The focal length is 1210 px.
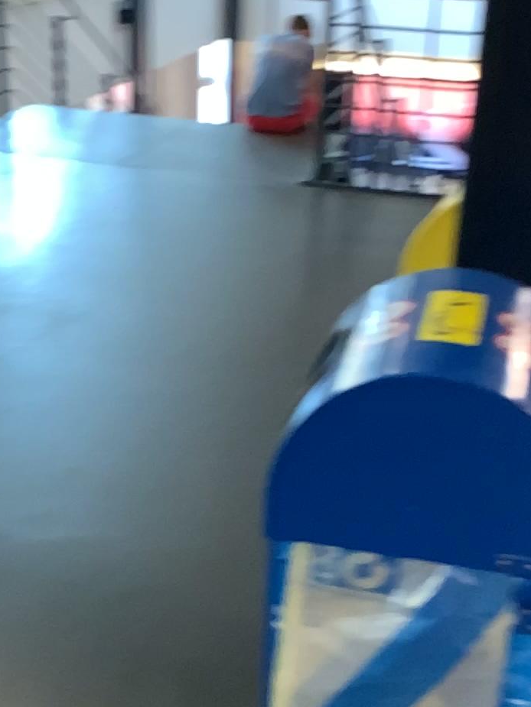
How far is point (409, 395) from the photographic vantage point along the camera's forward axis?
4.32ft

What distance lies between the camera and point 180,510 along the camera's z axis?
3136 mm

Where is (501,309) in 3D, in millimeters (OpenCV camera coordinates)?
(292, -55, 1505)

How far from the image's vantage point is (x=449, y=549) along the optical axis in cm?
136

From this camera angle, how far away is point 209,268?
192 inches

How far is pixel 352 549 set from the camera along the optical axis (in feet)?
4.54

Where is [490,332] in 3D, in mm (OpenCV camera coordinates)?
(263, -25, 1427)

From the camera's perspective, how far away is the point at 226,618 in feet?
8.96

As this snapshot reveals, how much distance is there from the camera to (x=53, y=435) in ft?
11.5

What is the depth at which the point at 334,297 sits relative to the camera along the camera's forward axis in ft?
14.5

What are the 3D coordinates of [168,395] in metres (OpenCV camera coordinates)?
(-0.30, 0.13, 3.77)

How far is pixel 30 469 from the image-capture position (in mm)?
3304
